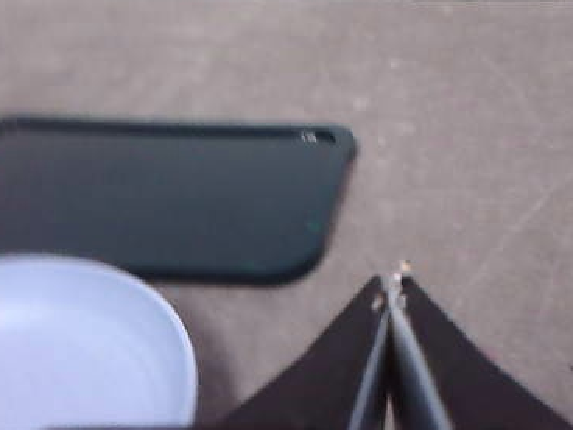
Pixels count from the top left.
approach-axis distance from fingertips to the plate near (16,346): 16.3 centimeters
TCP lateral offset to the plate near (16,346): Left by 17.0 centimeters
